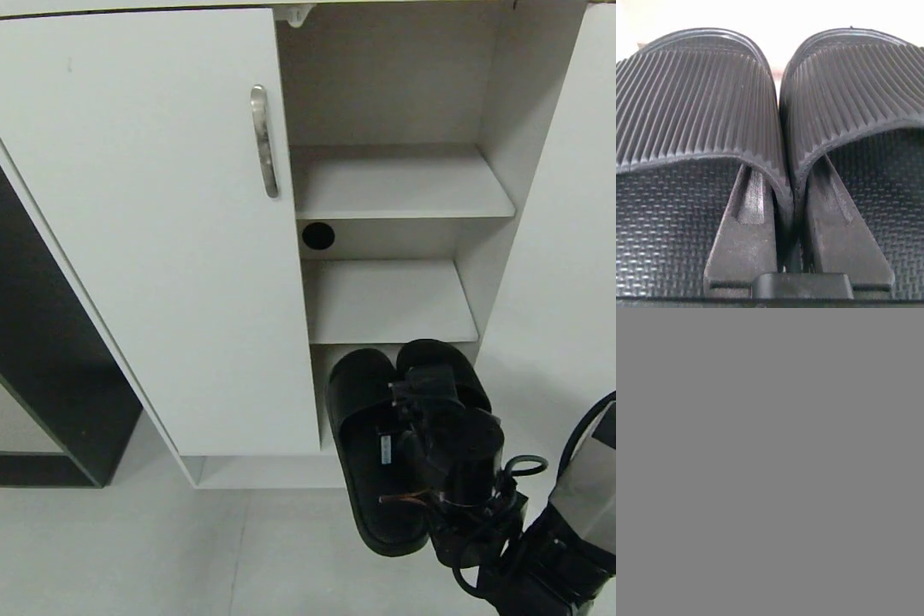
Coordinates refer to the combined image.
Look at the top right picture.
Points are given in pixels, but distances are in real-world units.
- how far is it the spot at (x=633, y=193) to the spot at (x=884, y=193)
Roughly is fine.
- About 0.11 metres.
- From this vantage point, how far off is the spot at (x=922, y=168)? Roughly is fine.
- About 0.14 metres.
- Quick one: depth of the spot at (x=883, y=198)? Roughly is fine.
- About 0.13 metres.
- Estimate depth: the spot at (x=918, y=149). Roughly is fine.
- About 0.14 metres.
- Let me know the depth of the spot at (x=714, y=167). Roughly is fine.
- About 0.13 metres.
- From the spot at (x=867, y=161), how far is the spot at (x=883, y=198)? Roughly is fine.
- About 0.02 metres.
